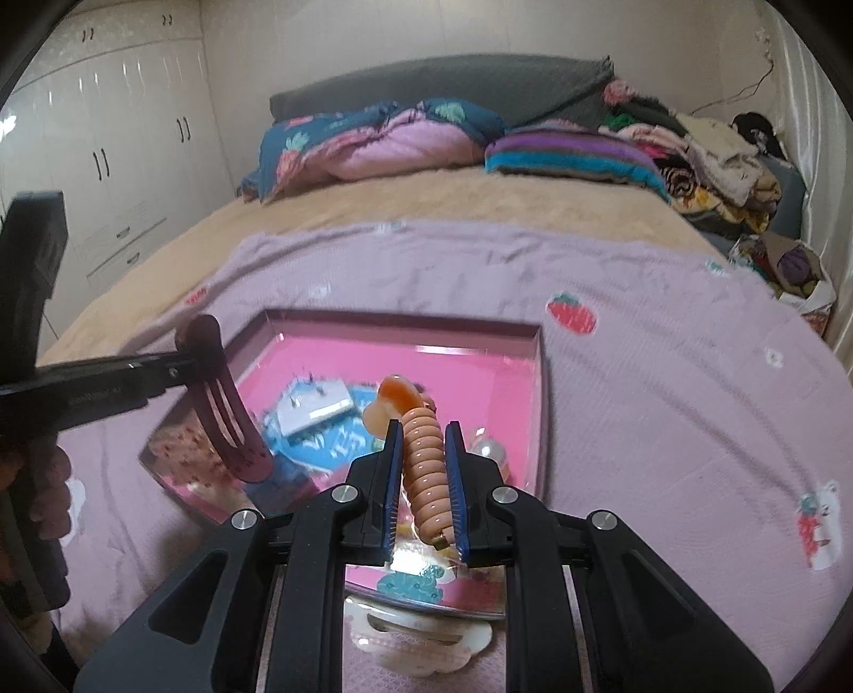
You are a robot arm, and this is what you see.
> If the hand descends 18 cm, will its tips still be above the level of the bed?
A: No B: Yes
A
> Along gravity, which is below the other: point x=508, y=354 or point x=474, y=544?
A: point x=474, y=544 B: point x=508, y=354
B
